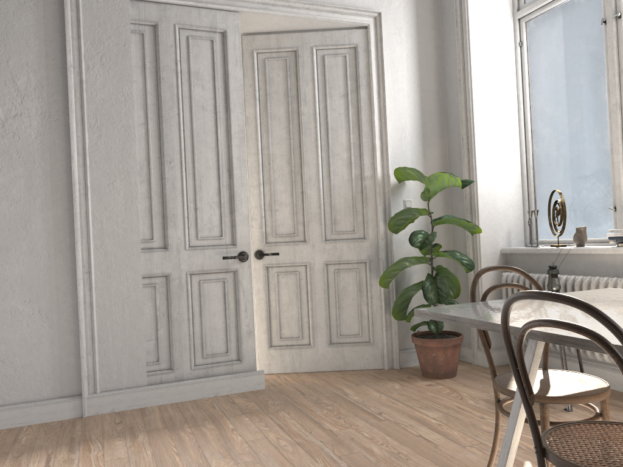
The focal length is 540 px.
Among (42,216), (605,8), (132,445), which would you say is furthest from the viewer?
(605,8)

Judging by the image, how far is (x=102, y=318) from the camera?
3613 mm

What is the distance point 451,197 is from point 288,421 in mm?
2435

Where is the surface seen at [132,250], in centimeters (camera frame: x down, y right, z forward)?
(8, -123, 370)

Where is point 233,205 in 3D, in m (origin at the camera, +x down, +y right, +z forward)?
(-0.24, -0.58, 3.99)

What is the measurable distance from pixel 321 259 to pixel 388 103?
4.63ft

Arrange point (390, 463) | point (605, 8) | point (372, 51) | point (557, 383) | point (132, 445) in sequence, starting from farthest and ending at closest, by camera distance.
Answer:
1. point (372, 51)
2. point (605, 8)
3. point (132, 445)
4. point (390, 463)
5. point (557, 383)

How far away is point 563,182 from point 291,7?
2.50 metres

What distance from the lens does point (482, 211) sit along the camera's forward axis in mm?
4352

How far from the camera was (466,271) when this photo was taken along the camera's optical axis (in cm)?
400

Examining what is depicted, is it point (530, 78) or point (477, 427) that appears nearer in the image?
point (477, 427)

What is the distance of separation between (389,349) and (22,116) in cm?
316

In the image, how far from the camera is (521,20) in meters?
4.48

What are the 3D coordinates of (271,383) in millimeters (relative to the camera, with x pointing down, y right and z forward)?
(1116, -311, 4142)

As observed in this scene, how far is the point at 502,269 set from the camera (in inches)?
99.4

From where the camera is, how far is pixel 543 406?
204 cm

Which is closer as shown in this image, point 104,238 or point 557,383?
point 557,383

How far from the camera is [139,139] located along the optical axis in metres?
3.77

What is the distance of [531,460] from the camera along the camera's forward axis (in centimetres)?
253

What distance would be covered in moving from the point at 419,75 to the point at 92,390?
3523 mm

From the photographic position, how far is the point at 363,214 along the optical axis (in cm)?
444

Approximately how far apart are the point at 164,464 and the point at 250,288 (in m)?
1.56

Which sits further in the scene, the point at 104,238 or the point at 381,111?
the point at 381,111
